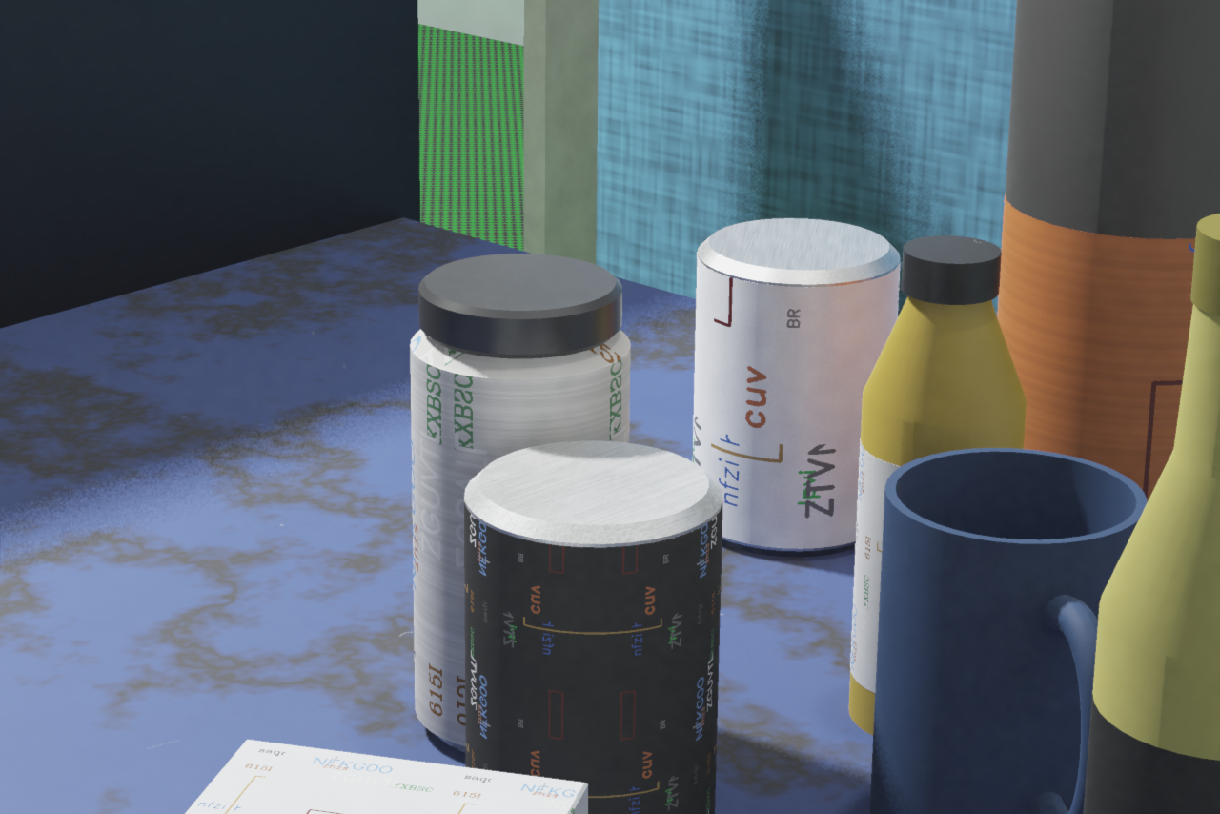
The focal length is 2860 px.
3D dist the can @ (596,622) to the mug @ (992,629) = 4 inches.
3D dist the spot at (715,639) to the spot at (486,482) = 3 inches.
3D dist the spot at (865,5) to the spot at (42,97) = 17 inches.
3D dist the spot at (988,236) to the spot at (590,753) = 27 inches.
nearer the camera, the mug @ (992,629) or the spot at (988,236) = The mug @ (992,629).
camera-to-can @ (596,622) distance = 31 inches.
